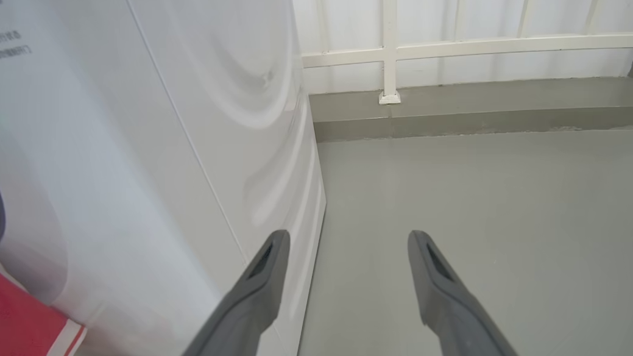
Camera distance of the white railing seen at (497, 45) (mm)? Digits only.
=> 849
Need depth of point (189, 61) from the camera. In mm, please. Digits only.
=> 217
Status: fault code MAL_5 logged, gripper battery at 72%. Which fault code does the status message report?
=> The status message reports fault code MAL_5.
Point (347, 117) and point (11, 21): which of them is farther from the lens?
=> point (347, 117)
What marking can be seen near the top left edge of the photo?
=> There is a little dark printed writing on the white surface there.
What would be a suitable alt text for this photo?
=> A gripper's two dark fingers reach over a plain grey floor, with a white sheet on the left and a white railing behind.
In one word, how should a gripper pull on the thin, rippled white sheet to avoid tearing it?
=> Gently
